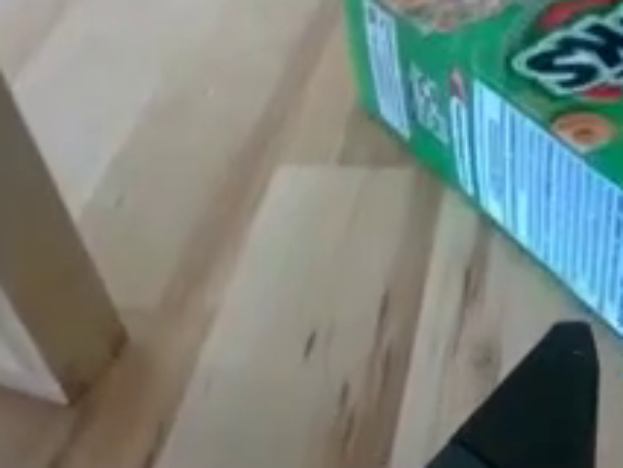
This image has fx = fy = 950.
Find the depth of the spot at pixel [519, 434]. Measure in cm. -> The depth is 7.4cm.
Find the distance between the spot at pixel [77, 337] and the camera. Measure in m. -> Around 0.204m.
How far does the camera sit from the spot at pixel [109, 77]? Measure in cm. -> Roughly 29.2cm from the viewpoint.
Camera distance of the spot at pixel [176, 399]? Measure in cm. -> Approximately 20.1cm.
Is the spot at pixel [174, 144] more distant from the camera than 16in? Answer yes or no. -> no
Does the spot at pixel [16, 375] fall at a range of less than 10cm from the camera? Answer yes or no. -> no
